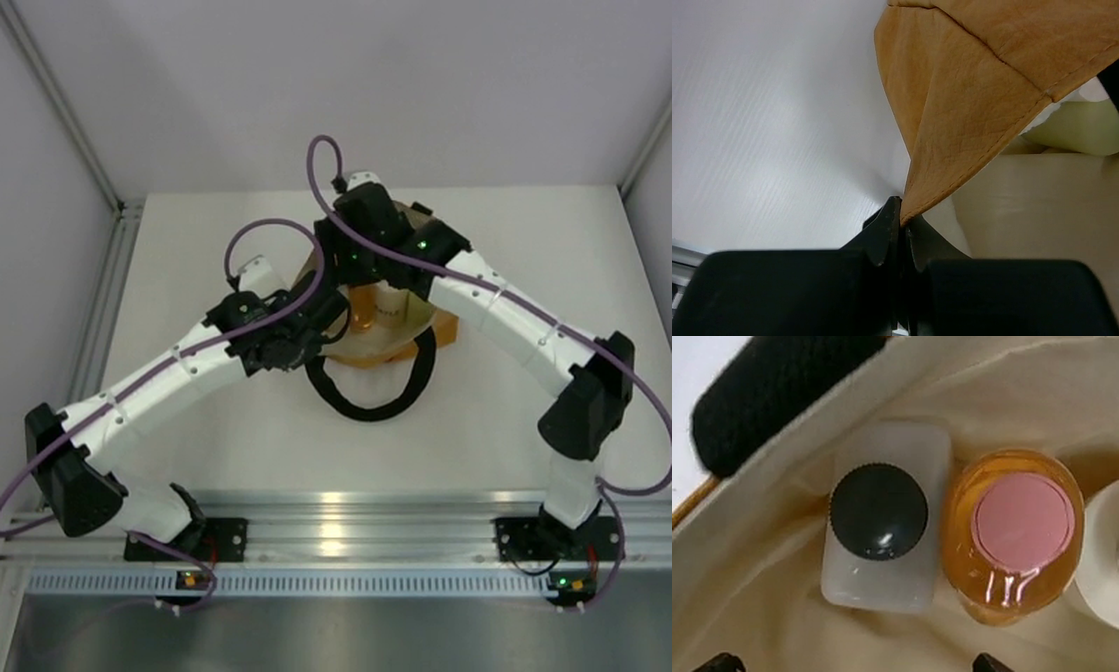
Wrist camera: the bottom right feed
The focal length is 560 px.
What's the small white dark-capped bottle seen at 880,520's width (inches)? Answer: 1.6 inches.
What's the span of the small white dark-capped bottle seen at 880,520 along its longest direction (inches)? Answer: 2.9 inches.
